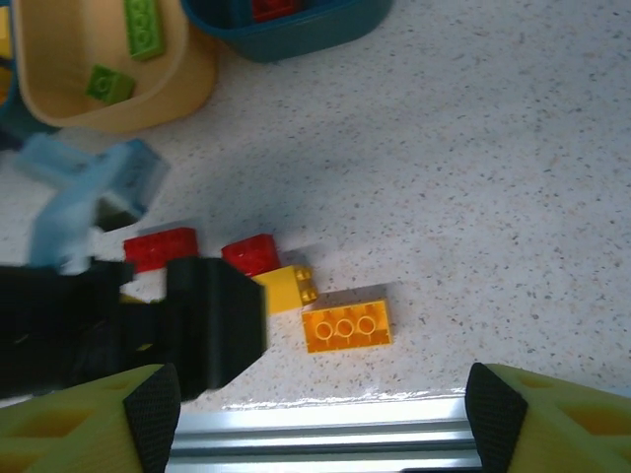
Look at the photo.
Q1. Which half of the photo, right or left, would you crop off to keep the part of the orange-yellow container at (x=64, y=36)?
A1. Right

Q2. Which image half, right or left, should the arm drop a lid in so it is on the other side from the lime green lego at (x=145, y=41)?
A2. Right

